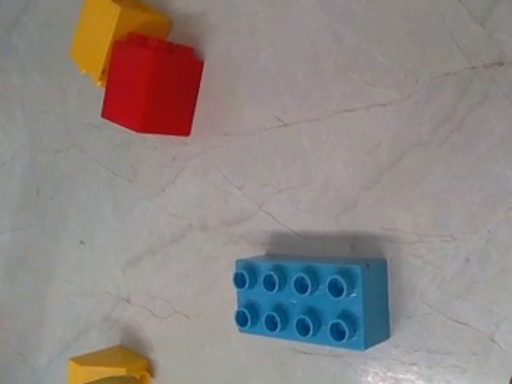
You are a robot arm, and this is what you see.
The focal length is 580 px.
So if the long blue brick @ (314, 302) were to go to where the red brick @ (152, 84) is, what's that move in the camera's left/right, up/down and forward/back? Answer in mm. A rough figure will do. left by 74 mm, up by 91 mm, forward by 41 mm
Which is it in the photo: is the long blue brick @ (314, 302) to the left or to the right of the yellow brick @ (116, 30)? right
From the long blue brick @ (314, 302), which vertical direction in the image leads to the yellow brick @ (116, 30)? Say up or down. up
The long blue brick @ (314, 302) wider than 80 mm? no
